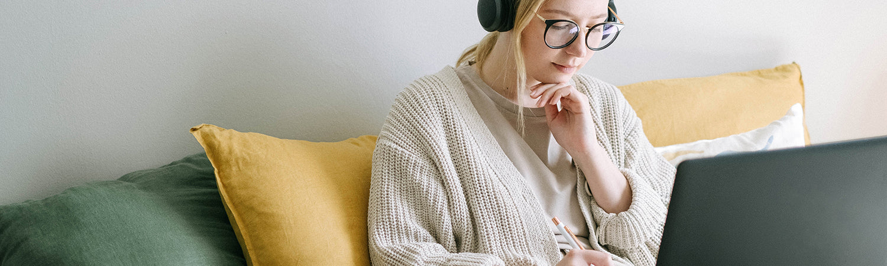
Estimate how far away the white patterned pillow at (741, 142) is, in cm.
155.0
